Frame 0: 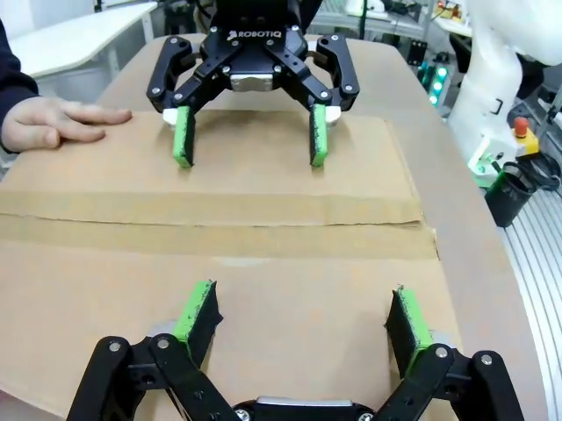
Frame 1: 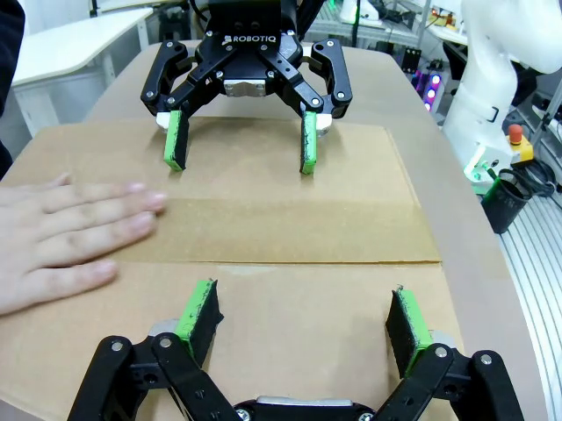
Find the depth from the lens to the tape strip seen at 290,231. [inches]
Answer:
7.5
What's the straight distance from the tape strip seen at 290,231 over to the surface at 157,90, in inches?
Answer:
5.4
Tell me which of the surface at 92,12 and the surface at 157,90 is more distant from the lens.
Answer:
surface at 92,12
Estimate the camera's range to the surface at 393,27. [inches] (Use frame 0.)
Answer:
49.8
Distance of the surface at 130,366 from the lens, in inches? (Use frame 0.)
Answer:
3.5
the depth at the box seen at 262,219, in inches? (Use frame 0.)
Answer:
7.5
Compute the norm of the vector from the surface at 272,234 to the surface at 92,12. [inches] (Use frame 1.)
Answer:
65.7
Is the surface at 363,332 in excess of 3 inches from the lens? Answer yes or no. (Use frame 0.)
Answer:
Yes.
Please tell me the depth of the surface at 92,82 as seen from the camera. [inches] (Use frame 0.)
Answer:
53.2
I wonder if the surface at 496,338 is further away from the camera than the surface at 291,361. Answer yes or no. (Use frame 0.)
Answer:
Yes.
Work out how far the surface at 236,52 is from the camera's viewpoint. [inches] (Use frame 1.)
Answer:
8.4
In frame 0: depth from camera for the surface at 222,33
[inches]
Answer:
8.5
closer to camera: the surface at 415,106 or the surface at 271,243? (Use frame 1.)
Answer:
surface at 271,243
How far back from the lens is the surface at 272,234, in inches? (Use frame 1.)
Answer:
7.4
